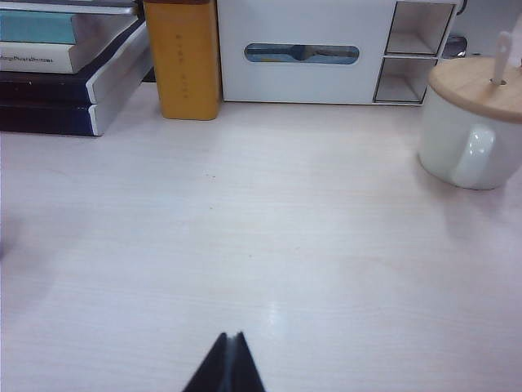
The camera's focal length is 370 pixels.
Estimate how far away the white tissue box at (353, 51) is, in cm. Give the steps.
Physical size ≈ 23.2 cm
Edge pixels: (221, 51), (441, 51)
Size in the image = 441 - 221 = 220 px
Depth = focal length × physical size / size in the image = 370 × 23.2 / 220 = 39.0 cm
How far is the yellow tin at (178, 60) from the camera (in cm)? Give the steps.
Physical size ≈ 6.2 cm
Edge pixels: (153, 62), (217, 57)
Size in the image = √((217 - 153)² + (62 - 57)²) = 64 px
Depth = focal length × physical size / size in the image = 370 × 6.2 / 64 = 35.8 cm
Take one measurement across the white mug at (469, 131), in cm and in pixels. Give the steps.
Physical size ≈ 11.9 cm
Edge pixels: (469, 57), (469, 188)
Size in the image = 188 - 57 = 131 px
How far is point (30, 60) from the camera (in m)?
0.357
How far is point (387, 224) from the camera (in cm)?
28.9
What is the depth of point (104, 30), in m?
0.404
